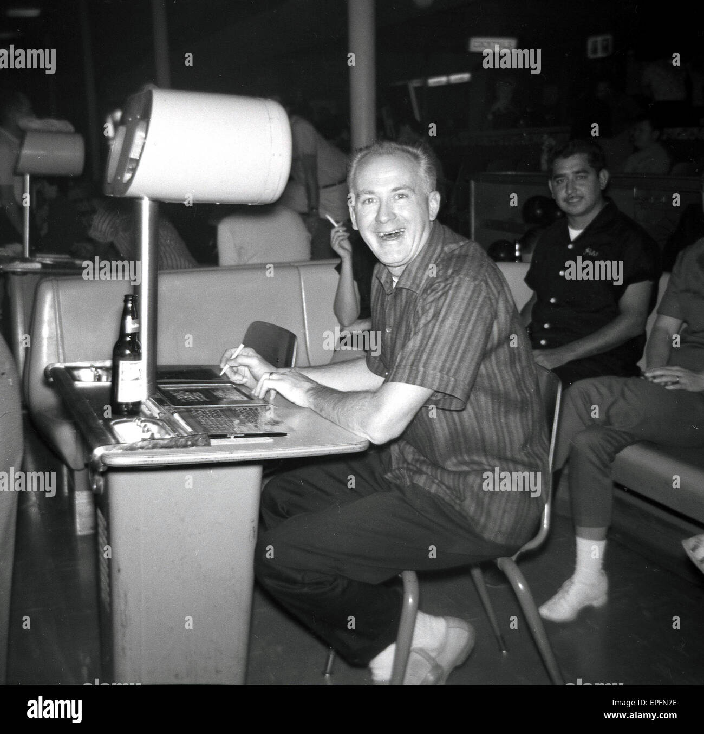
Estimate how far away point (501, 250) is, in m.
5.320
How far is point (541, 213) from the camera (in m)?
5.461
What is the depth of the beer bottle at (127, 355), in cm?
191.3
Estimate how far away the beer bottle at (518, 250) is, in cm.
454.7
